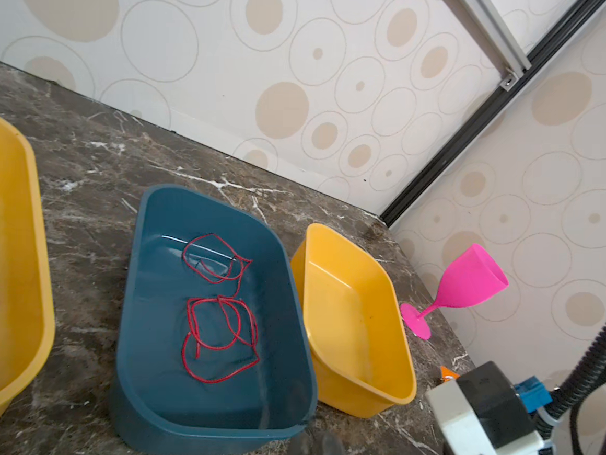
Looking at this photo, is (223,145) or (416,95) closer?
(223,145)

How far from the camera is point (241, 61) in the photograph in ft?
1.930

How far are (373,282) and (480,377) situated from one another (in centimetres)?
36.1

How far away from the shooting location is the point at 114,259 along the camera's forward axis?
34.7cm

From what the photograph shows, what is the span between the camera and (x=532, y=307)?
0.679 m

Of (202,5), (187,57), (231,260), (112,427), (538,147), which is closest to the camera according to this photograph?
(112,427)

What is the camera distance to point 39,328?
0.210m

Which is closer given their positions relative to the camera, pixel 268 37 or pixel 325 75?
pixel 268 37

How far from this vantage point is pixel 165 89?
0.576 meters

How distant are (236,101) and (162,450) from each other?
524 millimetres

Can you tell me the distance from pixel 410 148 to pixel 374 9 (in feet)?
1.054

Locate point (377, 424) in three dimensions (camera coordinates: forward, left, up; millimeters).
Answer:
(403, -90, -221)

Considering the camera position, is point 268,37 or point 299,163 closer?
point 268,37

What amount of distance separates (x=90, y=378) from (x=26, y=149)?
17.6 centimetres

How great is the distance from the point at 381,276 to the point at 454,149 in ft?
1.549

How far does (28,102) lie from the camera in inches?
16.78

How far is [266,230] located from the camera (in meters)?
0.424

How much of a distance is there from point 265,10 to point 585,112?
628 millimetres

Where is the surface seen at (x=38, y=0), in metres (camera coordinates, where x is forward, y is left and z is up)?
(0.458, 0.320, 0.255)

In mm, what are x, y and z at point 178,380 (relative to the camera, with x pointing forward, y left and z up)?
(297, 106, -124)

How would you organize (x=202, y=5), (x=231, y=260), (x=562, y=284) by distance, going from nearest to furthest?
(x=231, y=260)
(x=202, y=5)
(x=562, y=284)

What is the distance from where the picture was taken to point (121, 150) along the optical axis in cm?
46.7

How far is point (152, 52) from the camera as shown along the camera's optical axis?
0.537 metres
